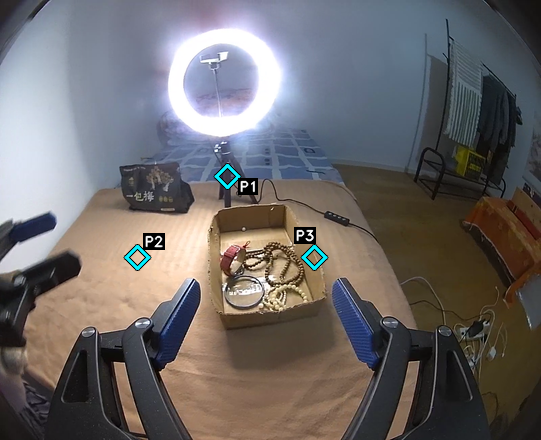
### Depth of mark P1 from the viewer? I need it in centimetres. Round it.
about 50 cm

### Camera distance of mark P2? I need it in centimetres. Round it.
about 41 cm

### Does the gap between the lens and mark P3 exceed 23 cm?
yes

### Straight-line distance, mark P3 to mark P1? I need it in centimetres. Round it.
about 30 cm

